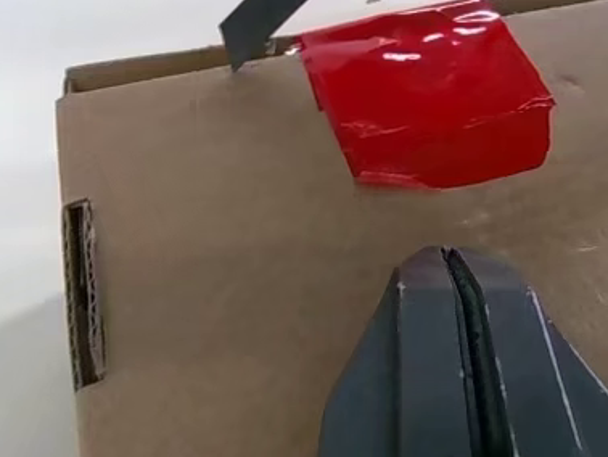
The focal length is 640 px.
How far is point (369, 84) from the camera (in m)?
0.131
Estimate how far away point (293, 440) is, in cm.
9.0
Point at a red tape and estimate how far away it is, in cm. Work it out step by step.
Location: (431, 98)
Edges: (330, 122), (535, 73)
Apparent size = √((535 - 330)² + (122 - 73)²) = 211 px
Actual size ≈ 4.5 cm
Depth = focal length · actual size / apparent size = 640 · 4.5 / 211 = 13.6 cm
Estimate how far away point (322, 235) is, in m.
0.113
